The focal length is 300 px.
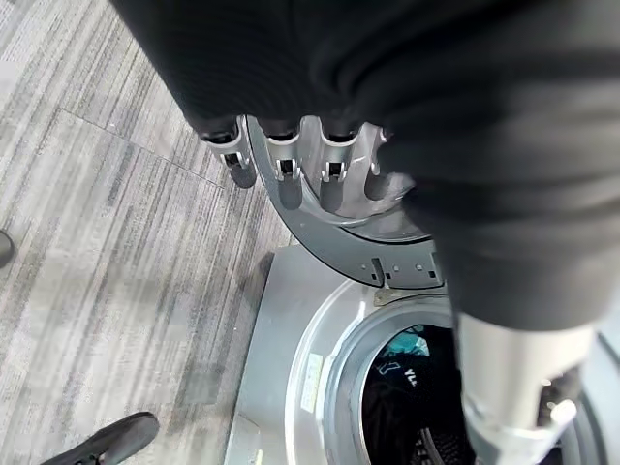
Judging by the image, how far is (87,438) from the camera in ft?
1.556

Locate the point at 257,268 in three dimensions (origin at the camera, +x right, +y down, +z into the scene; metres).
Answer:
(-0.137, 0.046, 0.708)

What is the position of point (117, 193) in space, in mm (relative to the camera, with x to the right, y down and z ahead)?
(-343, -97, 528)

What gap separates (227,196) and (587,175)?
0.669 m

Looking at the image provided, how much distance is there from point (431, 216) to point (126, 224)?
1.929 ft

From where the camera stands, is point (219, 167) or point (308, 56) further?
point (219, 167)

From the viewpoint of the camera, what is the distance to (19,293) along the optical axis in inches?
17.30

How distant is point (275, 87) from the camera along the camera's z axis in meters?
0.074

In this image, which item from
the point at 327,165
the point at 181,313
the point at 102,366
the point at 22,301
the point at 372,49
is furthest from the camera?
the point at 181,313

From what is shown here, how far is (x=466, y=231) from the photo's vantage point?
6.4cm

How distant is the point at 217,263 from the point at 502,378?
61.8 cm

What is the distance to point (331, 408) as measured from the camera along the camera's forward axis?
483mm

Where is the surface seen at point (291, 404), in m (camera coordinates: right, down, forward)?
(-0.040, 0.257, 0.501)

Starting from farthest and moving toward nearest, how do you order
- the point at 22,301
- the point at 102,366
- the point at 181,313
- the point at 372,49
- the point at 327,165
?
1. the point at 181,313
2. the point at 102,366
3. the point at 22,301
4. the point at 327,165
5. the point at 372,49

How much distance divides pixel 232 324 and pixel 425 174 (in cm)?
64.8

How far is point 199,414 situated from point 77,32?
0.714 meters

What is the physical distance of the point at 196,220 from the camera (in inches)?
24.33

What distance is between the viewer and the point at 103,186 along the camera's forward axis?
1.692ft

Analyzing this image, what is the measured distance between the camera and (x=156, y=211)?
56.8 centimetres

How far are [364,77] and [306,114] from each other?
0.024m

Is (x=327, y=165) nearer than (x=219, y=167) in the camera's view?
Yes

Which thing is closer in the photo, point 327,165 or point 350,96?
point 350,96

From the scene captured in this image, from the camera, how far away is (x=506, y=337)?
0.073 m
